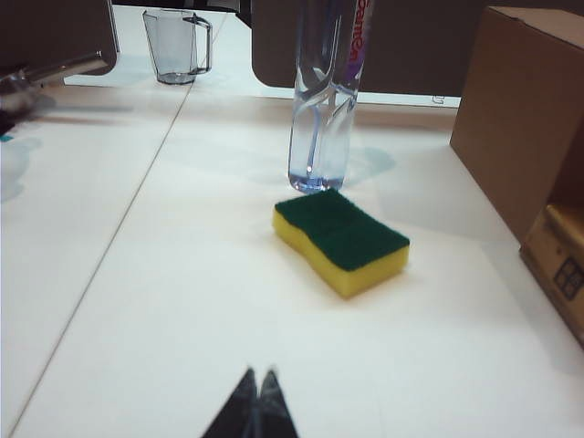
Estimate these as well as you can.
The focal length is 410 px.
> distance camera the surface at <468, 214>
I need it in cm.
43.2
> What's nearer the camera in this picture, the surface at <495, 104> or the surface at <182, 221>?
surface at <182, 221>
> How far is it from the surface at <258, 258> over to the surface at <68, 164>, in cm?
26.0
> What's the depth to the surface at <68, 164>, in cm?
45.6
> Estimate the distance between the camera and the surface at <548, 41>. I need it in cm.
35.5
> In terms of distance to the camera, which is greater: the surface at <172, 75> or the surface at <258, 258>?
surface at <172, 75>
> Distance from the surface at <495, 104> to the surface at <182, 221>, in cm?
34.8
